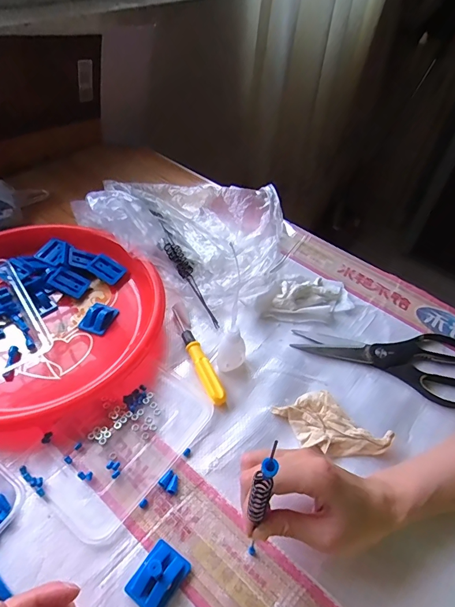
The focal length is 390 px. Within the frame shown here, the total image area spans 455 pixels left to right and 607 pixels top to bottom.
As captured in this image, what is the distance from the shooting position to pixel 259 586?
1.030ft

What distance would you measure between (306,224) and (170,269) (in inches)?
60.15

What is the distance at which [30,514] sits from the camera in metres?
0.339

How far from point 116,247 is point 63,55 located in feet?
1.188

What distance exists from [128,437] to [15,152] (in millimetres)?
583

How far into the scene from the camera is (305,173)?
1.503m

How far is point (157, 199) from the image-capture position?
0.604 m

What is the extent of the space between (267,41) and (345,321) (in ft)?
2.800

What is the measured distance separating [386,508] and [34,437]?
1.075ft

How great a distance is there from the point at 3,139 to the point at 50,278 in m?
0.347

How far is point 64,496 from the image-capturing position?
1.147 feet

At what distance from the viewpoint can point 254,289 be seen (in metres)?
0.514

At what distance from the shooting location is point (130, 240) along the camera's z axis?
51.1 cm

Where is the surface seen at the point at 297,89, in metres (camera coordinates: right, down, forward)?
(0.208, -0.635, 1.154)

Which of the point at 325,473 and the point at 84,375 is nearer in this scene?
the point at 325,473

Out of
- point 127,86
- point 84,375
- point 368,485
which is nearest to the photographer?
point 368,485

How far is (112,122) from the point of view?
823mm

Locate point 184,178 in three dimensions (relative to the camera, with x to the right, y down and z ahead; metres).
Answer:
(-0.082, -0.236, 0.738)

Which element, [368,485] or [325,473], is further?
[368,485]

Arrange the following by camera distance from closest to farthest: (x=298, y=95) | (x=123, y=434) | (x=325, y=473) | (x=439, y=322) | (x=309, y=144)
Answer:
(x=325, y=473), (x=123, y=434), (x=439, y=322), (x=298, y=95), (x=309, y=144)

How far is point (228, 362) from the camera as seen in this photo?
1.442 feet

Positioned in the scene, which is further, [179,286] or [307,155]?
[307,155]

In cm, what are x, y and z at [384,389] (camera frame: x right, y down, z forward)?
(18.1, 10.0, 45.0)
